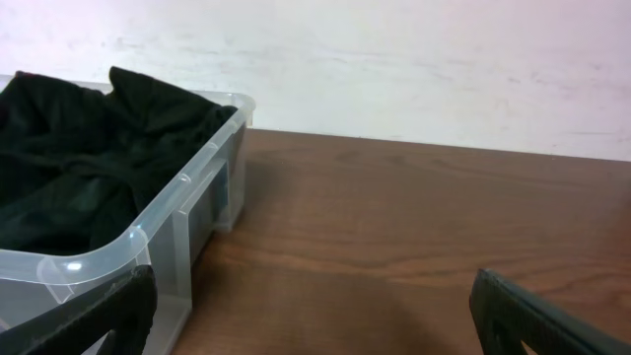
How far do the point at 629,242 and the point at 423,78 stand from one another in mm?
356

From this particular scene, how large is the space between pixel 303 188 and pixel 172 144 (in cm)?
19.4

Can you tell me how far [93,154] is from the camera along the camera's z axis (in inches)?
12.40

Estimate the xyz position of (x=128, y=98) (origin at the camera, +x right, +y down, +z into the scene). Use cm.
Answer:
(-20.1, -8.5, 34.8)

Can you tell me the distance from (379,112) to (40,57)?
0.651 metres

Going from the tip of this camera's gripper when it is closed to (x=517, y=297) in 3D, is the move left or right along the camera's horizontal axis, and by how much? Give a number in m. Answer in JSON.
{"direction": "right", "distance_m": 0.049}

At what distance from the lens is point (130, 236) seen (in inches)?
6.48

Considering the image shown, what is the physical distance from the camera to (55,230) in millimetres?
193

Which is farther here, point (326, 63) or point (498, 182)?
point (326, 63)

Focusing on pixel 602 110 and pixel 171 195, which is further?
pixel 602 110

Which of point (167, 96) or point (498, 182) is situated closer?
point (167, 96)

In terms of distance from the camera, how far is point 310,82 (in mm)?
576

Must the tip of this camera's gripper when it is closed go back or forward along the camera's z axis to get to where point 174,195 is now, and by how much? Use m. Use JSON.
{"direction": "forward", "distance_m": 0.106}

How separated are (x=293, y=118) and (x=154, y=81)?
0.297 metres

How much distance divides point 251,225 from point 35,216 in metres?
0.213

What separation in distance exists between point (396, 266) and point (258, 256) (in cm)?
14.6

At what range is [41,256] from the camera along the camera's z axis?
0.147 meters

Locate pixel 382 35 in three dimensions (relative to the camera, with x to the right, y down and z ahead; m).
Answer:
(0.114, -0.232, 0.524)

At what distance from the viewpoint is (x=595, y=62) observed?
0.510 metres

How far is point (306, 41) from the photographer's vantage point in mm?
541

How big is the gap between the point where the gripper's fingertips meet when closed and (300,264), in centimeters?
24.4

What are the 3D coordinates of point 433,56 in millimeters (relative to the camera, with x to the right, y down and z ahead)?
(202, -199, 532)

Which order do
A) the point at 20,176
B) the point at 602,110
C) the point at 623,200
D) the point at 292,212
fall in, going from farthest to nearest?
the point at 602,110 → the point at 623,200 → the point at 292,212 → the point at 20,176

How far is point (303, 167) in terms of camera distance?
0.510m

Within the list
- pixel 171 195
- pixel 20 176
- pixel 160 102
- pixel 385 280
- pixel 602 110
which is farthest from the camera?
pixel 602 110

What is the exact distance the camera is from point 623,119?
55.1 centimetres

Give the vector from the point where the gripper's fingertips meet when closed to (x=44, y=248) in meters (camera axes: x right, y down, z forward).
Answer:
(-0.152, 0.007, 0.085)
